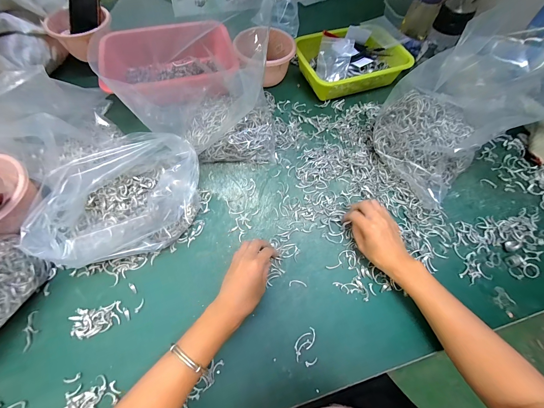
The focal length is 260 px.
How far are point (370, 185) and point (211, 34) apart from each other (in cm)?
55.9

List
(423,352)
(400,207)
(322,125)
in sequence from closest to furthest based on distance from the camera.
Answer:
(423,352) < (400,207) < (322,125)

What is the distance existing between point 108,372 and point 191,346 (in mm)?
152

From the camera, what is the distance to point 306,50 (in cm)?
67.6

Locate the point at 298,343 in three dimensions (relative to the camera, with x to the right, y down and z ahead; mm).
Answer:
(39, 207, 379)

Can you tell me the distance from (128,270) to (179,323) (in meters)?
0.127

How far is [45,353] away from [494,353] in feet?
1.969

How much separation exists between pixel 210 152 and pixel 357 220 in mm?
313

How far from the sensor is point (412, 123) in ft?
1.660

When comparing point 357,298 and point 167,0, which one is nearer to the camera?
point 357,298

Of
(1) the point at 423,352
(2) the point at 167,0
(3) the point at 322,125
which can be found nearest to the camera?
(1) the point at 423,352

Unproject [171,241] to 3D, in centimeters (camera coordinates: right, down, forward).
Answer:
(-17.1, 6.5, 43.5)

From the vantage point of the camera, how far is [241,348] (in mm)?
378

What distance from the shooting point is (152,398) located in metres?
0.276

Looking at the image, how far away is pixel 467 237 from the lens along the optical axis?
0.469m

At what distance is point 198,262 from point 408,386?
0.995 m

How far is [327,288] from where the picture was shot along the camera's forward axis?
1.385ft

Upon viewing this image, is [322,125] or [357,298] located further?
[322,125]

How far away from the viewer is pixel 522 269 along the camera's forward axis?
0.438 meters

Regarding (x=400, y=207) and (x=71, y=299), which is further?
(x=400, y=207)

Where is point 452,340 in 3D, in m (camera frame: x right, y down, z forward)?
(0.240, 0.181, 0.340)

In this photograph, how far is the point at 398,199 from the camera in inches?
19.92

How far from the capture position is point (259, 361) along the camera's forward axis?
1.215ft
